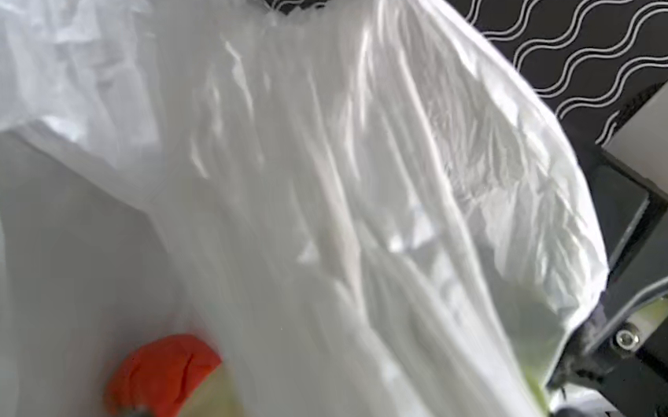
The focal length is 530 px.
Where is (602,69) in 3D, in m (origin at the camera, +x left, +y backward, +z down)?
(-0.308, -0.579, -0.151)

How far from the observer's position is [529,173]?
0.393 feet

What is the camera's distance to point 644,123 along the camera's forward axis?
0.614ft

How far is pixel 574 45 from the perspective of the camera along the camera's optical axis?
57.9 centimetres

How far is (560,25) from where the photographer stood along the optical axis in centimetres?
57.4

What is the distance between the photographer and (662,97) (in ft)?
0.588

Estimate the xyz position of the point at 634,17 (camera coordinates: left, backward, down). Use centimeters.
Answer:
(-32.6, -53.8, -19.4)

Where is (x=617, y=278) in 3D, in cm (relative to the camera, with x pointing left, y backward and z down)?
(-8.8, -16.4, 1.9)

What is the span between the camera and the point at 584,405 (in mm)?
288

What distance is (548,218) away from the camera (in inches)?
4.86

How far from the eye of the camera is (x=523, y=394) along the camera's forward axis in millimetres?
72

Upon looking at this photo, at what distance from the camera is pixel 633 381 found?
0.632 feet
